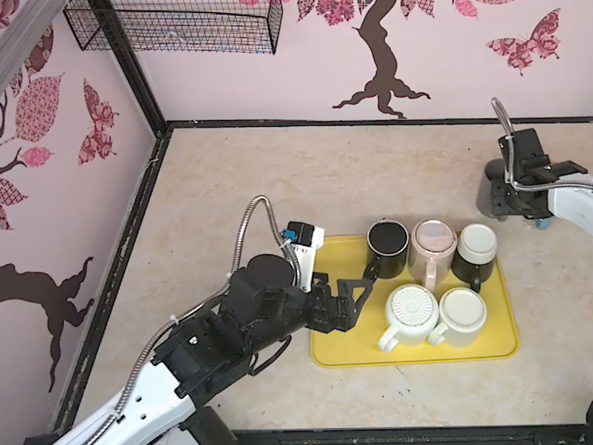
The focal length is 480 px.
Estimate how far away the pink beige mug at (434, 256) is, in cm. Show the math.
Actual size ~ 13.8 cm
Endpoints: (434, 218), (434, 293)
Size in the image = 293 - 218 = 75 px
Distance from the camera = focal length * actual size / size in the image = 480 * 13.8 / 75 = 88.3 cm
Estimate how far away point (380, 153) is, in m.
1.18
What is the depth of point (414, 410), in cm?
80.7
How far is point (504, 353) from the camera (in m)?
0.86
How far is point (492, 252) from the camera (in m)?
0.89
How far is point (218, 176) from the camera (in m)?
1.13
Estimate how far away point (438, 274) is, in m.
0.86
